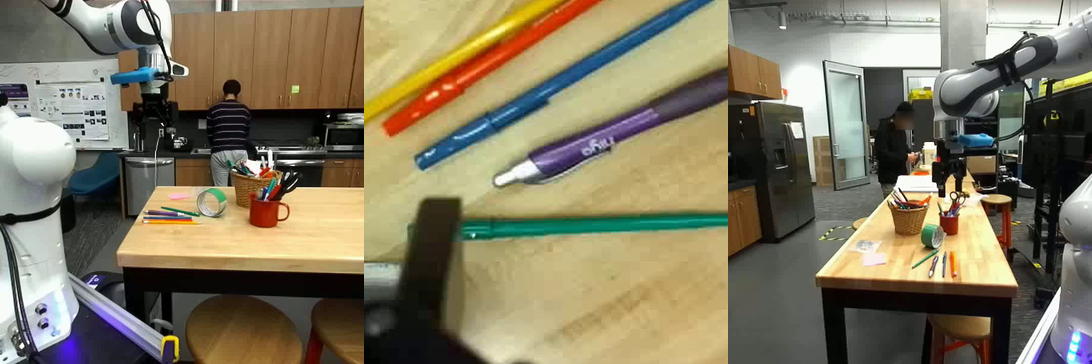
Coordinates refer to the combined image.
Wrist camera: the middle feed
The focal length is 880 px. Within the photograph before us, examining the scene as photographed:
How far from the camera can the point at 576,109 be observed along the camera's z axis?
0.398 m

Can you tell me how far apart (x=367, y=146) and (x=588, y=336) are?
0.470 feet

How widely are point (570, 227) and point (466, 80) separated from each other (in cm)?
8.5

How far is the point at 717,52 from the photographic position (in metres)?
0.390

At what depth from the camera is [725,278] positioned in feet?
1.412

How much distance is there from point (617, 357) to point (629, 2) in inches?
6.98

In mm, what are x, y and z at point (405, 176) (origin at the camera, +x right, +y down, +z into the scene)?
(-65, -3, 409)

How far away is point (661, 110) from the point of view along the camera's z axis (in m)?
0.388

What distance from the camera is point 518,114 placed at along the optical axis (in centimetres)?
39.1

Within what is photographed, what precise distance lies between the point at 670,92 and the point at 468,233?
0.113 meters

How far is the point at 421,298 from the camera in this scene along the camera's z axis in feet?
0.407

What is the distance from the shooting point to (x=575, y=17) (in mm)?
380

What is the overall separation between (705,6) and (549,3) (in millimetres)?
68

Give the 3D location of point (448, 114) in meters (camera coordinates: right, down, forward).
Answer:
(-0.044, -0.031, 0.397)

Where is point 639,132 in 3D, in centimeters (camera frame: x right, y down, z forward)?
(4.2, -2.3, 39.5)

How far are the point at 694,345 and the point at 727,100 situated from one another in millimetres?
127

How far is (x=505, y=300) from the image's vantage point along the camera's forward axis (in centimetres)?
43.3

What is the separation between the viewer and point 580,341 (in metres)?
0.442
